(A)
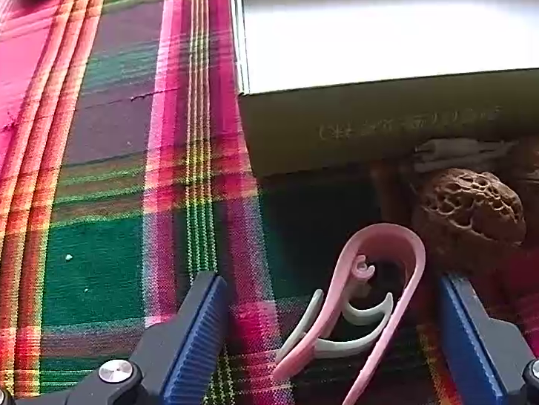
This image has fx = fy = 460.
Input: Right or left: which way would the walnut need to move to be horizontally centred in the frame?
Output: Left.
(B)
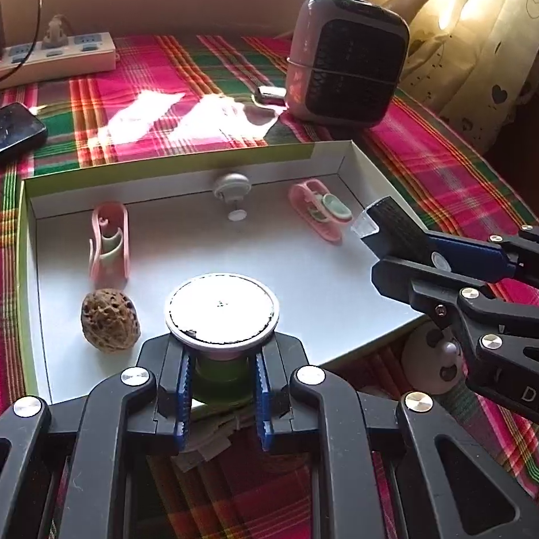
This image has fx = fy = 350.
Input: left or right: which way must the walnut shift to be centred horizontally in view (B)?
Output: Right.
